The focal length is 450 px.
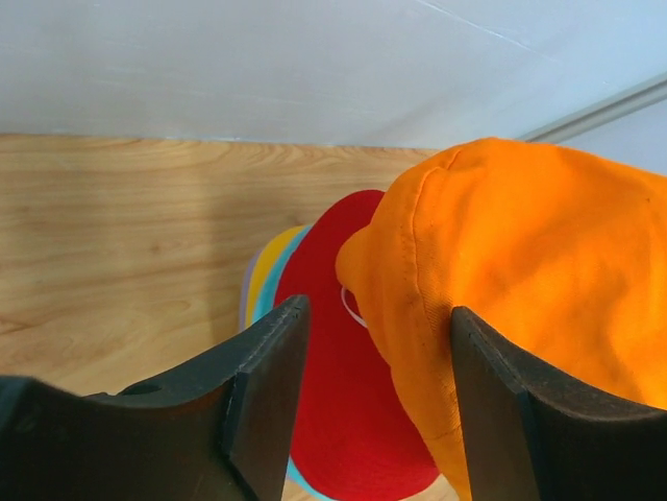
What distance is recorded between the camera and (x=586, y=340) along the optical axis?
15.4 centimetres

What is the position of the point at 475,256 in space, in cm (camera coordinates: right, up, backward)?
(5.2, -0.2, -15.8)

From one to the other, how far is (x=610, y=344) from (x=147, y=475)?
0.511 ft

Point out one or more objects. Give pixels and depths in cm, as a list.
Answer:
- red hat [332,355]: 28.0 cm

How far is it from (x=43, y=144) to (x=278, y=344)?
34.1 cm

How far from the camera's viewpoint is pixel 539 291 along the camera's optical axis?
0.157 m

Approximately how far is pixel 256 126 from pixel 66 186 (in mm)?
170

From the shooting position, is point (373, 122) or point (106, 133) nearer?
point (106, 133)

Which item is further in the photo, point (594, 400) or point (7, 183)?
point (7, 183)

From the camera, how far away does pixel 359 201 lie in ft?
1.105

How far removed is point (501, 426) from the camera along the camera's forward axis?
8.0 centimetres

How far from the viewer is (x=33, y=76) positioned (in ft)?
0.950

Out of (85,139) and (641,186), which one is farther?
(85,139)

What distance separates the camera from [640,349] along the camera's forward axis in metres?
0.152

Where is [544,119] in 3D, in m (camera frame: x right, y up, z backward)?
(0.335, 0.208, -0.681)

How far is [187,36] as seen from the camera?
0.285 meters

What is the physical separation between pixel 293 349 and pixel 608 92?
69.4cm

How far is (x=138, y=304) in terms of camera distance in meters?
0.372
